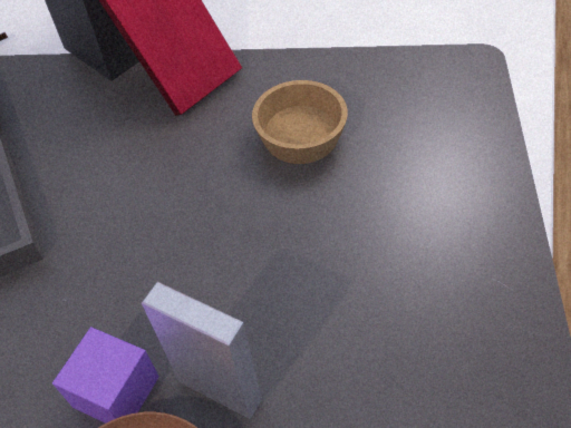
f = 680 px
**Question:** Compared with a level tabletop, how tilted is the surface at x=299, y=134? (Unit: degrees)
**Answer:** 0

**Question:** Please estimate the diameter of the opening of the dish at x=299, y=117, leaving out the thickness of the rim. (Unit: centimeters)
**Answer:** 5.9

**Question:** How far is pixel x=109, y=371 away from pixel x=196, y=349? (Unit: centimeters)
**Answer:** 6.2

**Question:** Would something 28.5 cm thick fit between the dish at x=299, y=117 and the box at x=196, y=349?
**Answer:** No.

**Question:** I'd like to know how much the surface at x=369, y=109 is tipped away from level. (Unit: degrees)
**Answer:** 0

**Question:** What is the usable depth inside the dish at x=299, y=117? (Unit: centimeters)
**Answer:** 1.7

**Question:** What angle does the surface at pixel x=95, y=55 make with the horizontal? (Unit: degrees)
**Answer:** 90

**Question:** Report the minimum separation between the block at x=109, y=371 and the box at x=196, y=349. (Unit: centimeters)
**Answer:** 1.3

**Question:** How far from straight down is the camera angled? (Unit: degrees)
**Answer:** 37

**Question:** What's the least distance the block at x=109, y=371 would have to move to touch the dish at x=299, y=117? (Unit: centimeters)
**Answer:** 16.8

